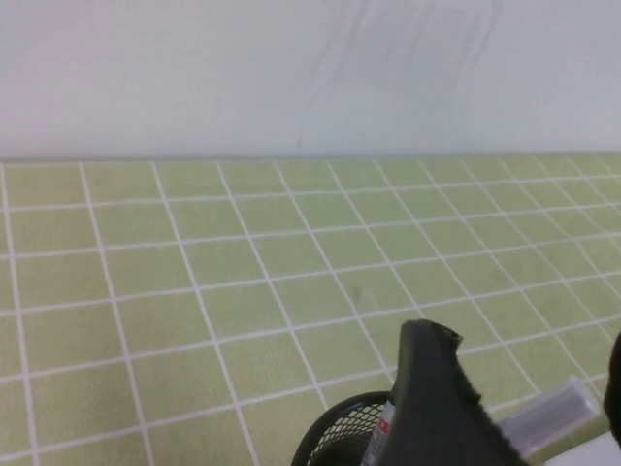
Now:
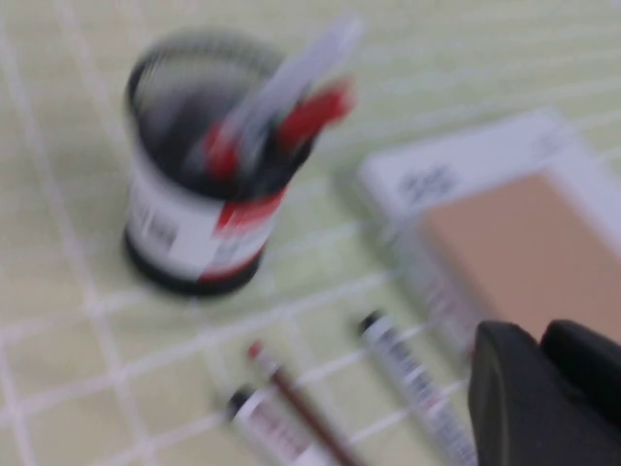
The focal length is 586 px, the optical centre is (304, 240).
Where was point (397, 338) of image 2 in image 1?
out of view
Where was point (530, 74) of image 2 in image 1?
out of view
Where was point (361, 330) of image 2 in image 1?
out of view
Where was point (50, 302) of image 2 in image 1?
out of view
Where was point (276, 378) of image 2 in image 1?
out of view
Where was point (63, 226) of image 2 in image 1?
out of view
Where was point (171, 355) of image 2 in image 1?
out of view
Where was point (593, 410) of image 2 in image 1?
on the gripper
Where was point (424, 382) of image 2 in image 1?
out of view
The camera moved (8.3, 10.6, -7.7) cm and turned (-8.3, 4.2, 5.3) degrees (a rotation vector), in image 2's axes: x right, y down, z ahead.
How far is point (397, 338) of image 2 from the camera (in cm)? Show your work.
Match in image 1: out of view, so can't triangulate
Depth ≈ 35.4 cm
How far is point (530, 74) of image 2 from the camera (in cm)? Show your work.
Match in image 1: out of view, so can't triangulate
Depth ≈ 59.3 cm
